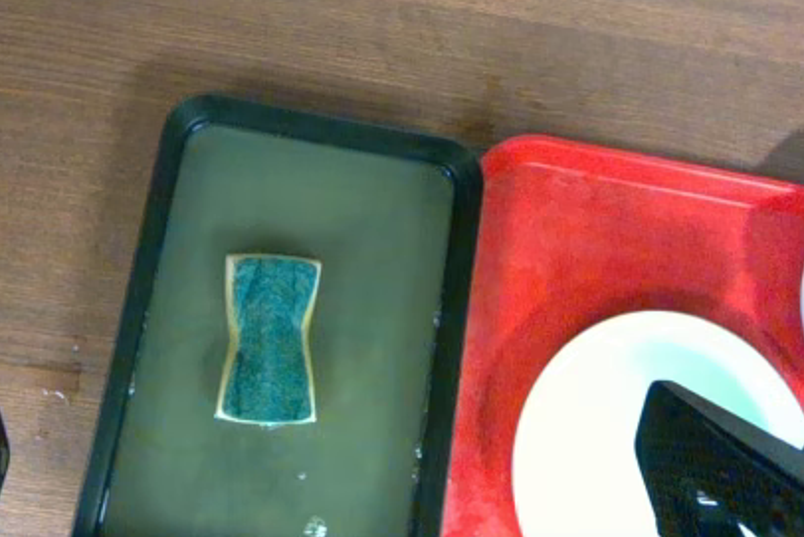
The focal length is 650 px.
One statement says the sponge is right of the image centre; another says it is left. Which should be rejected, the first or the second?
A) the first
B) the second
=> A)
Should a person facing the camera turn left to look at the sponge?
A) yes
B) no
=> B)
